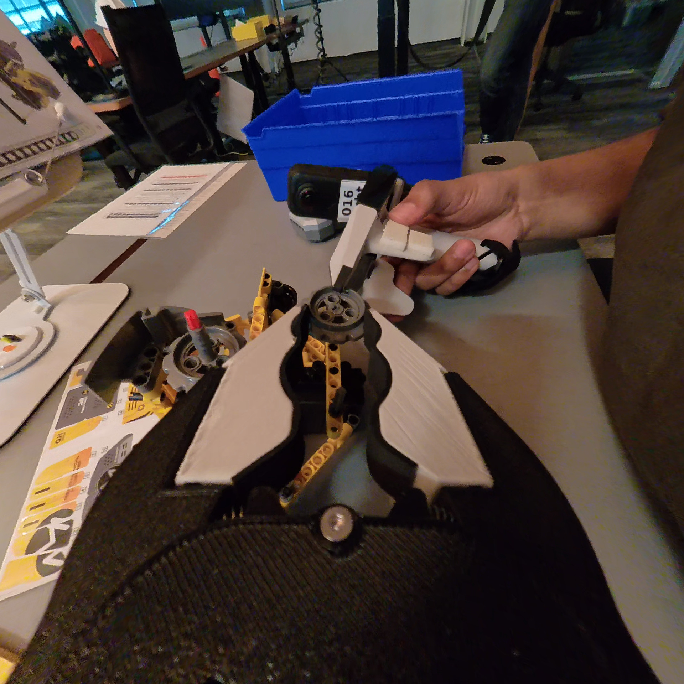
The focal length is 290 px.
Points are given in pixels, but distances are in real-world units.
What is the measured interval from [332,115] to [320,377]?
1.827 ft

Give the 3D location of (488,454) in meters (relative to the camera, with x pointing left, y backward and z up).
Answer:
(-0.035, -0.069, -0.027)

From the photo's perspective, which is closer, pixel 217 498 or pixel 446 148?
pixel 217 498

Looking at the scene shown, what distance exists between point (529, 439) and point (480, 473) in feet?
0.54

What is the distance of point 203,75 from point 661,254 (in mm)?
3189

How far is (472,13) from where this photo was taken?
4.42 metres

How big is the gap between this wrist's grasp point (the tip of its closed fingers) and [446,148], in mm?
321

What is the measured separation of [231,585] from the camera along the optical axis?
0.146 feet

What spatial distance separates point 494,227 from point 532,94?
12.194 feet

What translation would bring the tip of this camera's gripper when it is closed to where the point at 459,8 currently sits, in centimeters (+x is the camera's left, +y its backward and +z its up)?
(-182.0, -431.0, 518.0)

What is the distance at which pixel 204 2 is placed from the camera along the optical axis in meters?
4.01

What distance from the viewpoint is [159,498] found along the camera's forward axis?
59 mm

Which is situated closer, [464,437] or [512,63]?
[464,437]

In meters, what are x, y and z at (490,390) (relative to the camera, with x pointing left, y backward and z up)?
(-0.114, -0.221, -0.037)

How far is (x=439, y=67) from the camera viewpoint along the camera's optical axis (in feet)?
12.91

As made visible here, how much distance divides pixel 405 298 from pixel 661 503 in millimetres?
193

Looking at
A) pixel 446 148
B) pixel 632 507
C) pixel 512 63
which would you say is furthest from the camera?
pixel 512 63

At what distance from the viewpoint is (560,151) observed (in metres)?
1.99

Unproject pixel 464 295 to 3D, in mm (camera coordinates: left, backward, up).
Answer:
(-122, -286, 46)

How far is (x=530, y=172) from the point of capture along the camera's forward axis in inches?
9.33

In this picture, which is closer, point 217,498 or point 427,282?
point 217,498

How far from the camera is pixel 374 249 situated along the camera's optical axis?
0.593ft

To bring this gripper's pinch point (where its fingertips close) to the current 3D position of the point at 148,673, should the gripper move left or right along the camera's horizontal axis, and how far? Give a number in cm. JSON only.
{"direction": "left", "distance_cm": 2.5}

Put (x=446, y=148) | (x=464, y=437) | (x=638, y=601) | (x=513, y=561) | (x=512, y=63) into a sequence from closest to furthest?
(x=513, y=561), (x=464, y=437), (x=638, y=601), (x=446, y=148), (x=512, y=63)

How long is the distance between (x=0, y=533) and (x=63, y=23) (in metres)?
6.66

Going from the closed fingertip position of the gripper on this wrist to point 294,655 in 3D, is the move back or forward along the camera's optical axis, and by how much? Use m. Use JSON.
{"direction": "back", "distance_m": 0.114}

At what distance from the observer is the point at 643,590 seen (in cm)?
14.4
